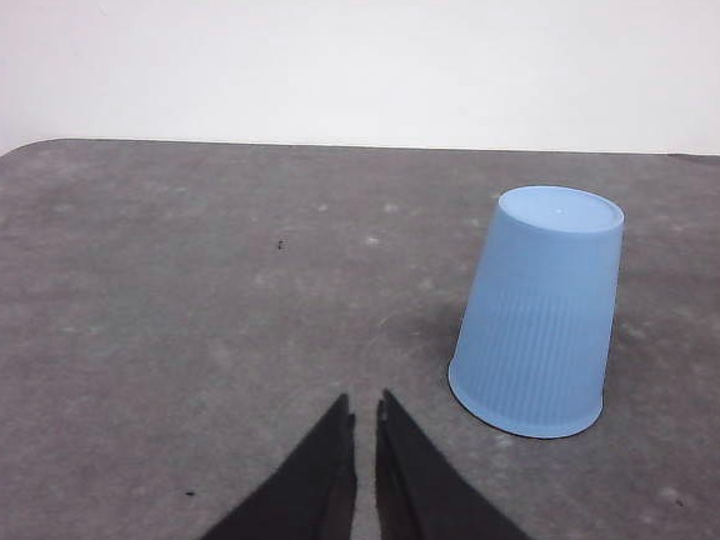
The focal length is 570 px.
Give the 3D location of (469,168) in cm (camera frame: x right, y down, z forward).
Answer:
(12.7, -11.8, 65.9)

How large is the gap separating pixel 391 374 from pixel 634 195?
397 mm

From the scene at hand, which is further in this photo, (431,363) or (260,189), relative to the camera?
(260,189)

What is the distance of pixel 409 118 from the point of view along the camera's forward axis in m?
0.699

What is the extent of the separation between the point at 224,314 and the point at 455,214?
25.6 centimetres

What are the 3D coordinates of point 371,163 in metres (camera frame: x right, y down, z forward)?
(0.014, -0.125, 0.665)

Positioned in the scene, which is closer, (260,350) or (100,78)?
(260,350)

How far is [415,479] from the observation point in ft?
0.291

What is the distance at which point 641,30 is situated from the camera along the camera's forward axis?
64.8 centimetres

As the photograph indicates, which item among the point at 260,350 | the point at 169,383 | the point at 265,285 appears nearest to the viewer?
the point at 169,383

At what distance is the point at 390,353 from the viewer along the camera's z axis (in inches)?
13.75

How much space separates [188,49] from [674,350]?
58.6 centimetres

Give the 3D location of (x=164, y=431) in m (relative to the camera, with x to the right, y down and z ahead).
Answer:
(-0.099, 0.082, 0.288)

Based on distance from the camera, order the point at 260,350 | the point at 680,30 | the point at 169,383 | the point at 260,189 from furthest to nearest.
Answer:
the point at 680,30
the point at 260,189
the point at 260,350
the point at 169,383

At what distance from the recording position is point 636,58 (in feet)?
2.176

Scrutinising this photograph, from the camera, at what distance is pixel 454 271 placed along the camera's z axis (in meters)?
0.442

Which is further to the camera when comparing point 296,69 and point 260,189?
point 296,69

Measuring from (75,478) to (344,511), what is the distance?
214 millimetres

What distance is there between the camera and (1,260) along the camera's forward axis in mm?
440

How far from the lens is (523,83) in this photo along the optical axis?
0.678m

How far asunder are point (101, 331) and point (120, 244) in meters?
0.127

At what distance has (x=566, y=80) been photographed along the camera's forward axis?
67.7 cm

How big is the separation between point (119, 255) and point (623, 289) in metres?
0.388
